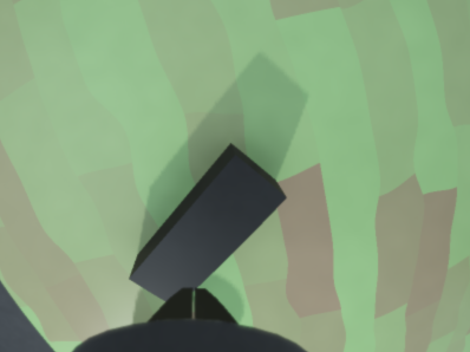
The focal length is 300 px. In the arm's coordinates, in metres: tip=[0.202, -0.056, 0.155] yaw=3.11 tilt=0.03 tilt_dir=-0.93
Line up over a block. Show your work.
Block: pixel (207, 225)
Going straight down, the gripper lands at: (197, 224)
Offset right in the image ≈ 0.006 m
Offset up in the image ≈ -0.001 m
Image right, in the arm's axes = (cos(yaw), sin(yaw)) = (cos(3.11), sin(3.11)) = (-1.000, 0.032)
Image up, in the arm's axes = (-sin(yaw), cos(yaw)) = (-0.032, -1.000)
Move = offset right * image right + offset up * image up = 0.006 * (-1.000, 0.032) + (-0.001) * (-0.032, -1.000) = (-0.006, 0.001) m
New position = tip + move = (0.202, -0.056) + (-0.006, 0.001) = (0.196, -0.055) m
Distance to move = sqrt((-0.006)^2 + 0.001^2) = 0.006 m
Already lined up (within 0.02 m)? 0.006 < 0.02, so yes
